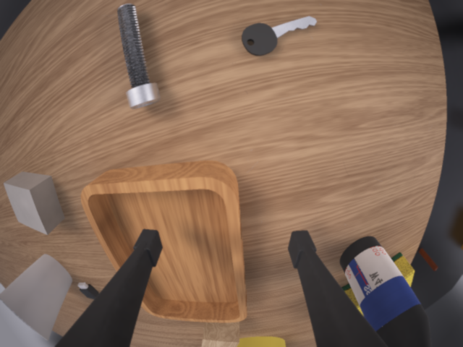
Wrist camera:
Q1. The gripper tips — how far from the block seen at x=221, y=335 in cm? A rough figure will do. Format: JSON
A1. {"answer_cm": 15}

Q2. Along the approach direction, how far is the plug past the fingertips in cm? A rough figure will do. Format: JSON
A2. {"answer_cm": 2}

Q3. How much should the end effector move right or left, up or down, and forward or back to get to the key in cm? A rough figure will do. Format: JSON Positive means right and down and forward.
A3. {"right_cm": 3, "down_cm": -12, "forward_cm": 2}

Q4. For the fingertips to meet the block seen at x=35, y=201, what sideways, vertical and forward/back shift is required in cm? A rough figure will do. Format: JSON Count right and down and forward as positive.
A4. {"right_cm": -17, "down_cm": -2, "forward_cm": 0}

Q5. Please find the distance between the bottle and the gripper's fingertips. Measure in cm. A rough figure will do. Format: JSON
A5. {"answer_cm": 13}

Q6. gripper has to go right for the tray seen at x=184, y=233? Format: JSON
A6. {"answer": false}

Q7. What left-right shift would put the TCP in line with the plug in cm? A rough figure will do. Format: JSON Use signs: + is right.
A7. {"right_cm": -19}

